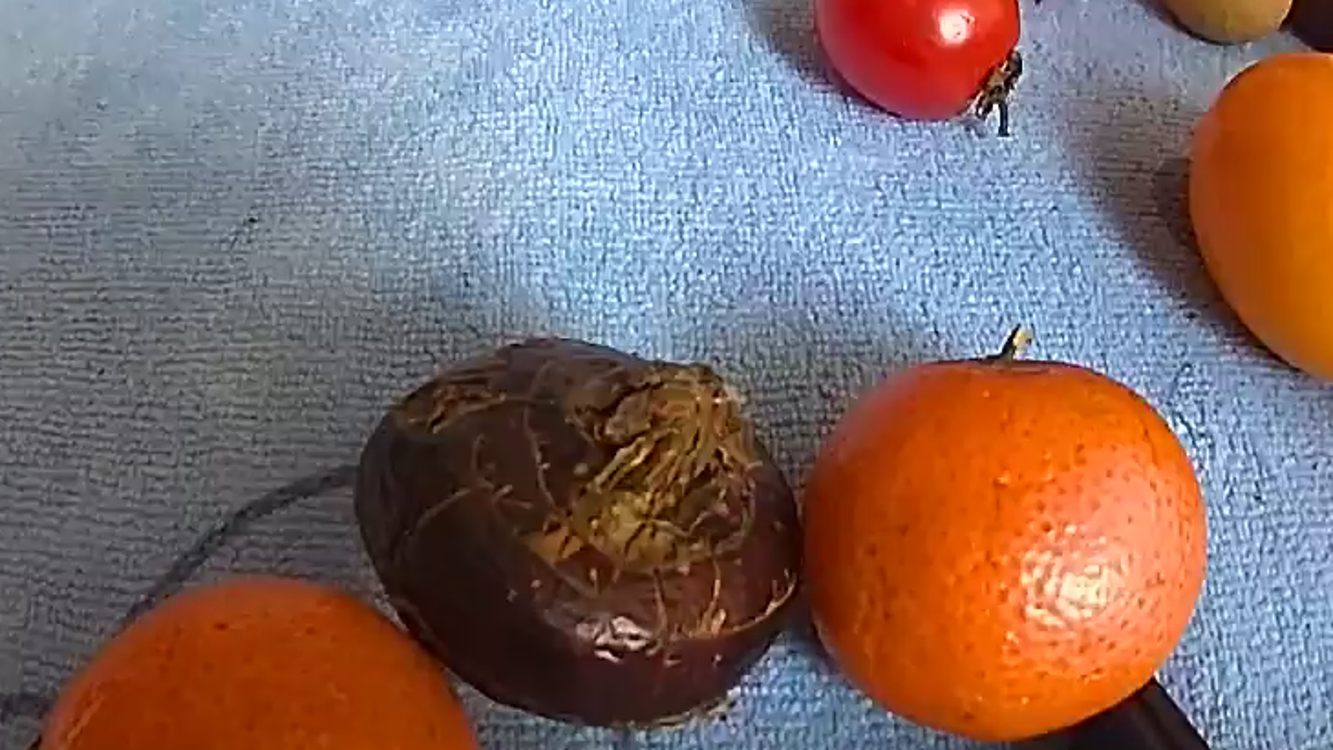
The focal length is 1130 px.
(1) If you average the pixel positions of the dark brown fruit at (580,529) and the oval orange fruit at (1324,218), is the result to the left or right of the dark brown fruit at (580,529)?
Solution: right
(2) For an arm entering from the left edge of the camera's view, which of the dark brown fruit at (580,529) or the oval orange fruit at (1324,218) is first in line?
Solution: the dark brown fruit
